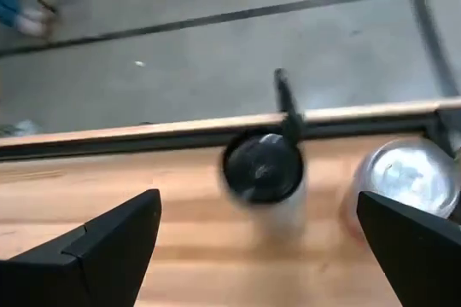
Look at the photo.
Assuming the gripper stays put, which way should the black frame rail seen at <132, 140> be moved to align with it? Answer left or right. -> right
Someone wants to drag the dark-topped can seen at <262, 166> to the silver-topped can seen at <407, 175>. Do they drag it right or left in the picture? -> right
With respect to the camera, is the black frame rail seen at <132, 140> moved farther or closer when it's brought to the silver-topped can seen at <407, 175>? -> closer
